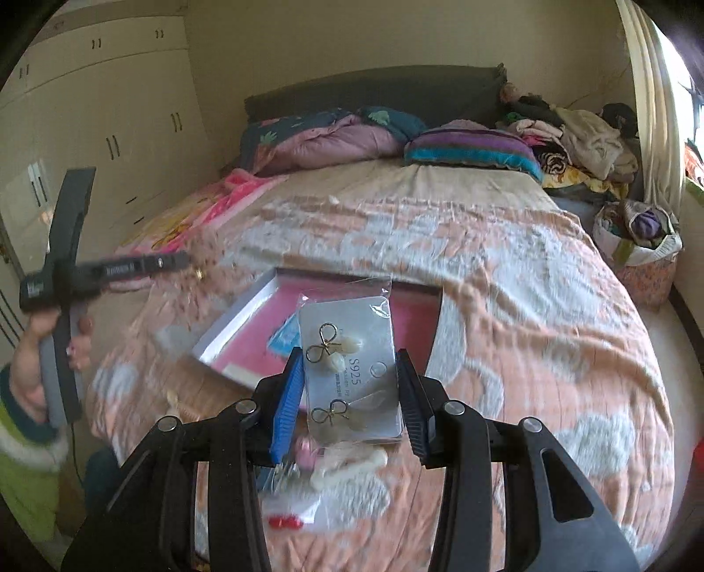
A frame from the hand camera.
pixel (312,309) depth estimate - 5.0 in
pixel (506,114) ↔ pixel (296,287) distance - 68.0 in
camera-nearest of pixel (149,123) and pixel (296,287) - pixel (296,287)
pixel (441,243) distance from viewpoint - 21.2 in
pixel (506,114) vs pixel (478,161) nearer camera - pixel (478,161)
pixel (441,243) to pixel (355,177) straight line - 25.8 in
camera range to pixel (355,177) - 41.5 in
